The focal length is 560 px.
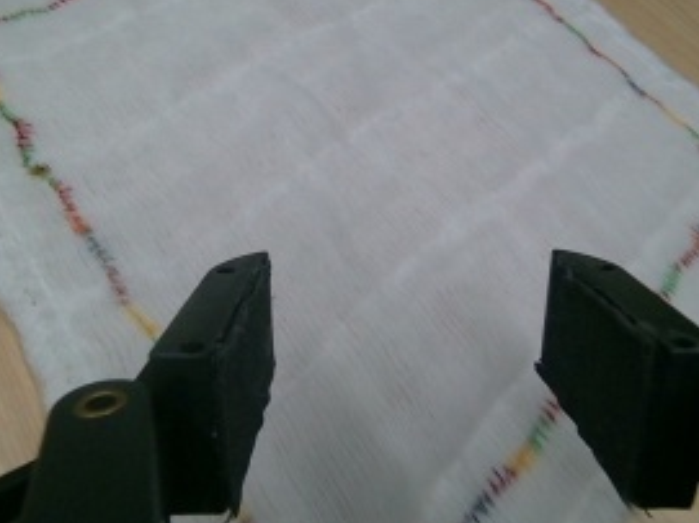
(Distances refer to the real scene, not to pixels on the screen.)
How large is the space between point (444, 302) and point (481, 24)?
0.463 ft

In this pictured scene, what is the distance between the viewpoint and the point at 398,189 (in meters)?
0.188

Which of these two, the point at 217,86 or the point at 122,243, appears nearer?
the point at 122,243

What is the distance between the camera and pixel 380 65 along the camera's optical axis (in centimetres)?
21.9

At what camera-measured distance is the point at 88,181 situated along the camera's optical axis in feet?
0.571

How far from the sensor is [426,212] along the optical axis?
0.185 metres

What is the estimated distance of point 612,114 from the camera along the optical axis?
224 millimetres

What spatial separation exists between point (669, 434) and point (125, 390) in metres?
0.067

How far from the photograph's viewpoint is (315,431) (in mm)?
145

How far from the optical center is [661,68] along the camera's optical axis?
0.801ft

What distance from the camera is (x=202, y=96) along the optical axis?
197mm

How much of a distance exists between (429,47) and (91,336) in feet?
0.552

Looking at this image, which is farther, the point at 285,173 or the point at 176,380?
the point at 285,173

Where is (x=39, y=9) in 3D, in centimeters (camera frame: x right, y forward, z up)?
(-11.6, 21.0, 9.5)

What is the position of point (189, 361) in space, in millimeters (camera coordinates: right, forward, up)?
(-19, 67, -12)

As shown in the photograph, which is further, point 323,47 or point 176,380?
point 323,47

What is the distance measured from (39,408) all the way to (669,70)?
0.271 meters

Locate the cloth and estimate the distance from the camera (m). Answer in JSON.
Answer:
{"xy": [334, 137], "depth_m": 0.195}
